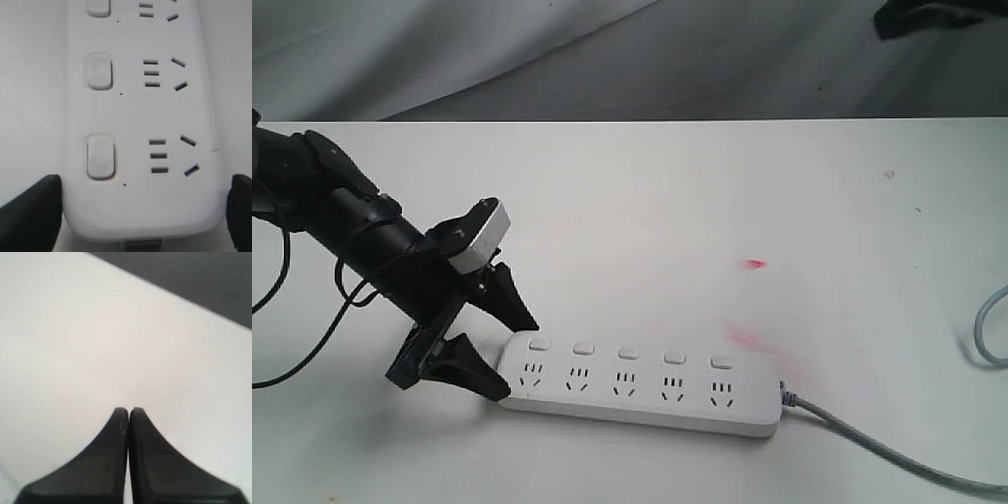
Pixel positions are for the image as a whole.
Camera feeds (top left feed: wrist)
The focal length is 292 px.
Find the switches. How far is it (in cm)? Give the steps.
Position in the image: (101, 156)
Edge pixels: (100, 135), (100, 179)
Apparent size = 179 − 135 = 44 px
Physical size ≈ 1.9 cm
Distance = focal length × physical size ÷ apparent size = 292 × 1.9 ÷ 44 = 12.6 cm
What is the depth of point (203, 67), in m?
0.151
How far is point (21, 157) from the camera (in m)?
0.149
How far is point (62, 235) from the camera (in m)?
0.138
